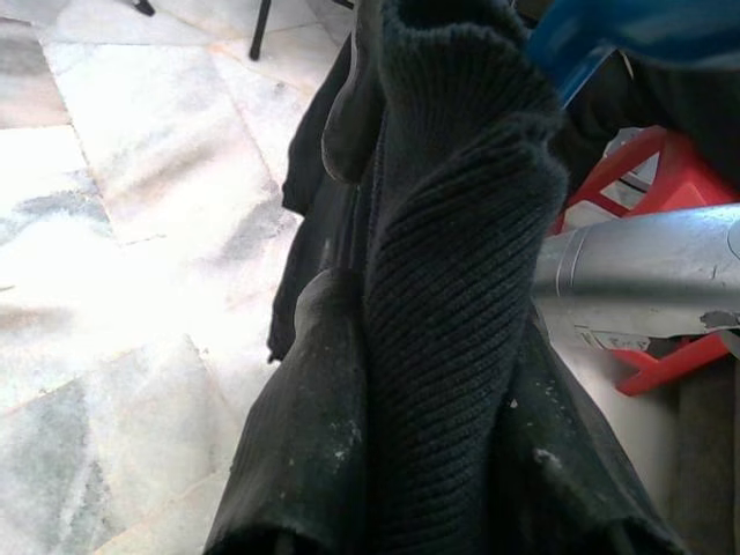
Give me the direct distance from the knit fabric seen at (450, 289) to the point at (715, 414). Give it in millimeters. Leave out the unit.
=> 1065
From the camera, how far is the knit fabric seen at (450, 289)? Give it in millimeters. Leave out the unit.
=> 57
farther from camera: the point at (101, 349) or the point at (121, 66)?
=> point at (121, 66)
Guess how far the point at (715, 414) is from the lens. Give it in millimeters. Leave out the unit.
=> 879
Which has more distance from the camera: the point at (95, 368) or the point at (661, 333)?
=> point at (95, 368)
